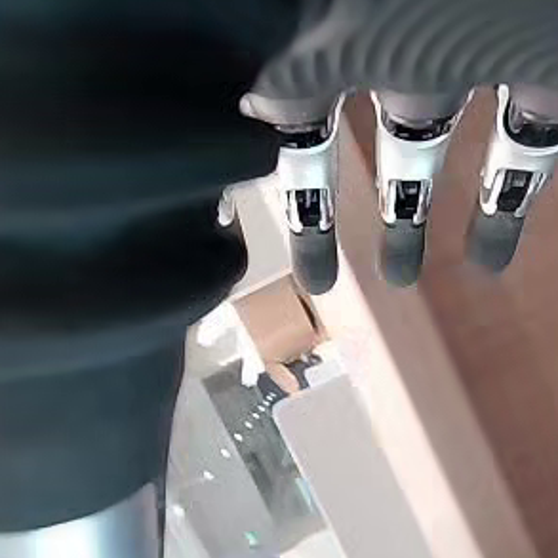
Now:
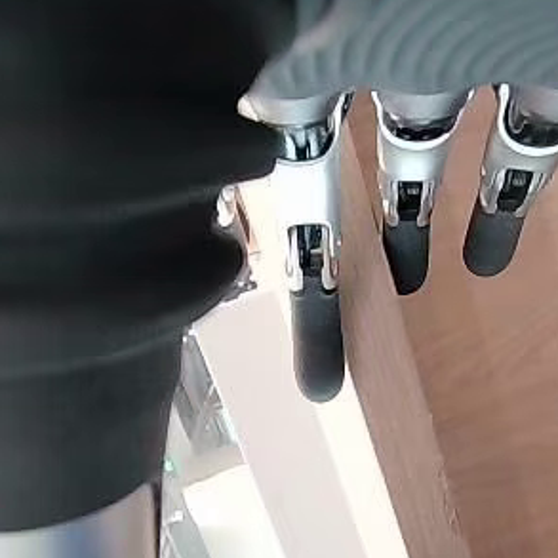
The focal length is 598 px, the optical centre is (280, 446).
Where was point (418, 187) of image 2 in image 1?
on the gripper
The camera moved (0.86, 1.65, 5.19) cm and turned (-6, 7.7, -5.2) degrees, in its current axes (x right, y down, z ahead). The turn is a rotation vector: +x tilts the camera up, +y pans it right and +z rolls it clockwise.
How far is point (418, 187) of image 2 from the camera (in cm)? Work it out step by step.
Same point in image 1: it moves with the camera, so can't triangulate
Depth by eye ≈ 15.0 cm
